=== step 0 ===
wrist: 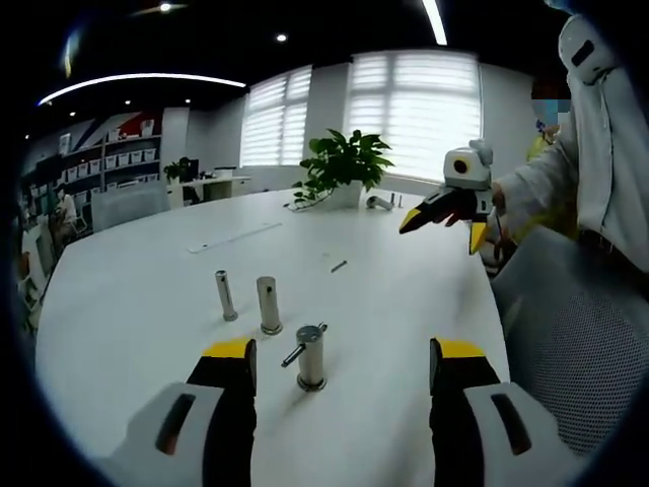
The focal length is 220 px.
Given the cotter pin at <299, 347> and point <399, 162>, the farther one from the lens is point <399, 162>.
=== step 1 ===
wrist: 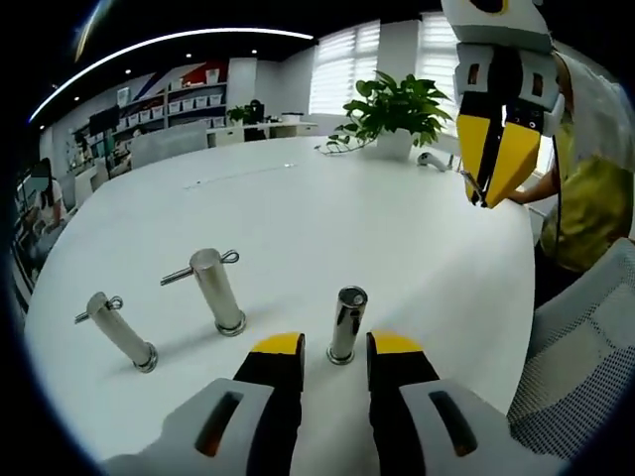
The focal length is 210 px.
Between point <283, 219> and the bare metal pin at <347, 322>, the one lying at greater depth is point <283, 219>.
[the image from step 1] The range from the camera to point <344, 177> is 0.46 m.
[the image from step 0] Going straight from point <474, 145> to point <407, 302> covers 0.28 m.
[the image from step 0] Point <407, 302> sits 0.30 m from the camera.
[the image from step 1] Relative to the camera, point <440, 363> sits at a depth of 0.12 m.
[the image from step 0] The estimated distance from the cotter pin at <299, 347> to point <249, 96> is 4.77 m.
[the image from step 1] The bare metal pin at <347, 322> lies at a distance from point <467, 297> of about 0.15 m.
